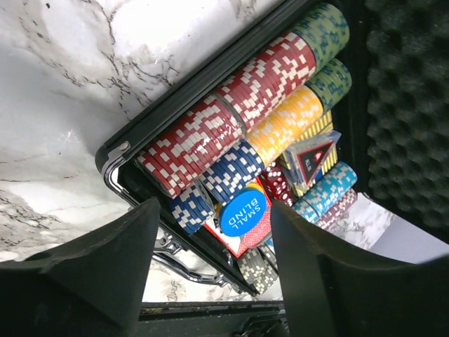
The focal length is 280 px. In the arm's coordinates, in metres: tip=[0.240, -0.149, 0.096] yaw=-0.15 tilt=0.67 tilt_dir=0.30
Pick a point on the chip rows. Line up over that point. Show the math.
Chip rows: at (235, 116)
Going straight down, the gripper lands at: (183, 175)
Gap right in the picture ≈ 0.040 m
Gap up in the picture ≈ 0.029 m
Picture right, in the arm's axes = (cos(yaw), sin(yaw)) = (cos(-0.15), sin(-0.15)) = (0.989, -0.149)
Picture up, in the arm's axes = (-sin(yaw), cos(yaw)) = (0.149, 0.989)
Move = gap right * picture right + gap up * picture up = 0.040 * (0.989, -0.149) + 0.029 * (0.149, 0.989) = (0.044, 0.023) m
Target = tip + move = (0.240, -0.149) + (0.044, 0.023) = (0.284, -0.126) m
Length of the move = sqrt(0.044^2 + 0.023^2) = 0.050 m
Already lined up (within 0.02 m)? 0.050 >= 0.02, so no
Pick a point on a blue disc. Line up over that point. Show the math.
Blue disc: at (244, 214)
Going straight down, the gripper lands at: (183, 175)
Gap right in the picture ≈ 0.057 m
Gap up in the picture ≈ -0.071 m
Picture right, in the arm's axes = (cos(yaw), sin(yaw)) = (cos(-0.15), sin(-0.15)) = (0.989, -0.149)
Picture up, in the arm's axes = (-sin(yaw), cos(yaw)) = (0.149, 0.989)
Move = gap right * picture right + gap up * picture up = 0.057 * (0.989, -0.149) + (-0.071) * (0.149, 0.989) = (0.046, -0.079) m
Target = tip + move = (0.240, -0.149) + (0.046, -0.079) = (0.286, -0.228) m
Length of the move = sqrt(0.046^2 + (-0.079)^2) = 0.091 m
Already lined up (within 0.02 m)? 0.091 >= 0.02, so no
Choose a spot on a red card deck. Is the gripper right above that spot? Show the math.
Red card deck: at (242, 244)
Going straight down, the gripper lands at: (183, 175)
Gap right in the picture ≈ 0.067 m
Gap up in the picture ≈ -0.130 m
Picture right, in the arm's axes = (cos(yaw), sin(yaw)) = (cos(-0.15), sin(-0.15)) = (0.989, -0.149)
Picture up, in the arm's axes = (-sin(yaw), cos(yaw)) = (0.149, 0.989)
Move = gap right * picture right + gap up * picture up = 0.067 * (0.989, -0.149) + (-0.130) * (0.149, 0.989) = (0.047, -0.139) m
Target = tip + move = (0.240, -0.149) + (0.047, -0.139) = (0.287, -0.288) m
Length of the move = sqrt(0.047^2 + (-0.139)^2) = 0.147 m
Lined up (within 0.02 m)? 0.147 >= 0.02, so no
